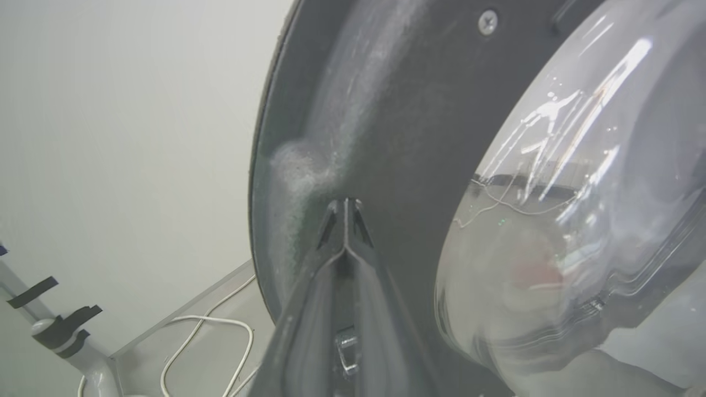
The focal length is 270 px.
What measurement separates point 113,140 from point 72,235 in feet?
0.668

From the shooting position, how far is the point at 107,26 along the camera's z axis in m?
0.428

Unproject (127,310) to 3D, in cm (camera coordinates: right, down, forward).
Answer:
(-47.8, 25.4, 56.5)

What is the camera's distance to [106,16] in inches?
16.83

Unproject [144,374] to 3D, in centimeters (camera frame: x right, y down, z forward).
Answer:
(-47.1, 41.8, 59.9)

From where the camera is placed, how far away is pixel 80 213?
1.598ft

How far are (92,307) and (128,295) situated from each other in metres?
0.060

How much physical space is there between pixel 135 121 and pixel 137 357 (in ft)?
1.857

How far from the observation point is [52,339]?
44.6cm

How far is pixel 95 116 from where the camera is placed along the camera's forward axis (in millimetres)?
448

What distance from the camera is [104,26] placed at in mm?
428

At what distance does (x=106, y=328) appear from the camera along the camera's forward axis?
54.4 centimetres

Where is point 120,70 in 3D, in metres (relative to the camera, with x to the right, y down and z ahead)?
(-0.392, -0.207, 0.448)

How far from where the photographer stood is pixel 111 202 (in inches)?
19.48

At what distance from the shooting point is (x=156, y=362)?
623 millimetres
